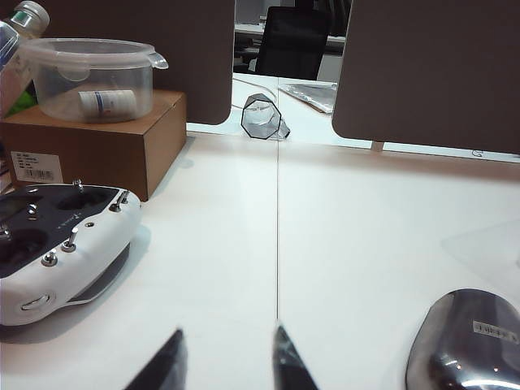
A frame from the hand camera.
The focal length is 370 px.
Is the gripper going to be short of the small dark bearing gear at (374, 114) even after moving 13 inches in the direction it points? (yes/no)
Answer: not in view
Locate a white remote controller and estimate the distance from the camera (inches).
Answer: (57, 244), 11.6 inches
